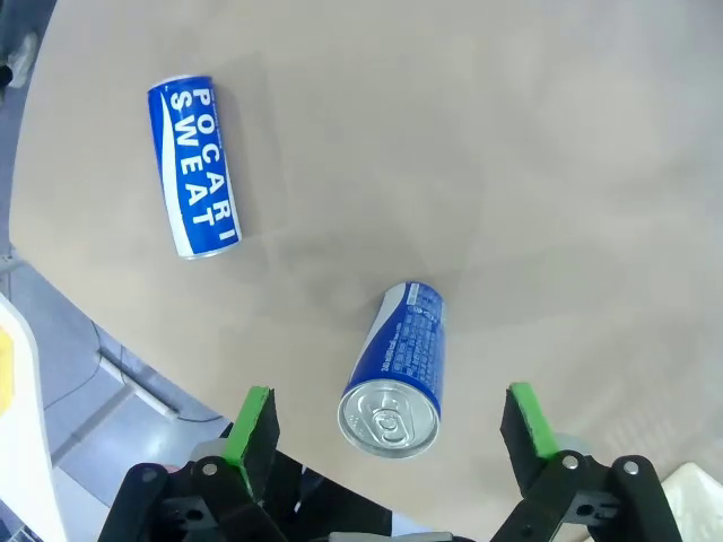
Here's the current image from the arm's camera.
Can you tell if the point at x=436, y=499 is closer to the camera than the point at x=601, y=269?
nope
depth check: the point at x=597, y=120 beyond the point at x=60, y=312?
nope
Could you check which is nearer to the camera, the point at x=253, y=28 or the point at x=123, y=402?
the point at x=253, y=28
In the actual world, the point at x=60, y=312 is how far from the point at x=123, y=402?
around 58.2 centimeters
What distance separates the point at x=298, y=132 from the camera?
around 28.5 centimeters
